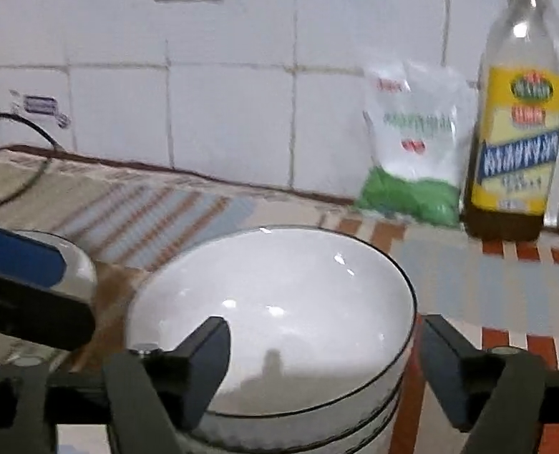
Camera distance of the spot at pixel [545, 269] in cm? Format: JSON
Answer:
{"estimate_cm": 42.2}
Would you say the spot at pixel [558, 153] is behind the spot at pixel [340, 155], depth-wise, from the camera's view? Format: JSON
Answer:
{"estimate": false}
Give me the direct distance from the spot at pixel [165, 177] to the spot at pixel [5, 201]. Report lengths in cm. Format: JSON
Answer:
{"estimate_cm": 19.3}
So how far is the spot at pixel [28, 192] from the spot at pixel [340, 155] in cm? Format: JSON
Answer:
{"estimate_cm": 36.1}
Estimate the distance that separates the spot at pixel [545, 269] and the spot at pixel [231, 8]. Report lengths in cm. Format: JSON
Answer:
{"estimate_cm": 40.3}
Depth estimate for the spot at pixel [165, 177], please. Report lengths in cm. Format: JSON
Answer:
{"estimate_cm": 60.3}
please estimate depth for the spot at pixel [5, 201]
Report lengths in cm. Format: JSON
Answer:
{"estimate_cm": 55.6}
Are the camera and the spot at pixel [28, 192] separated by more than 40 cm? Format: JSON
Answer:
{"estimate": true}
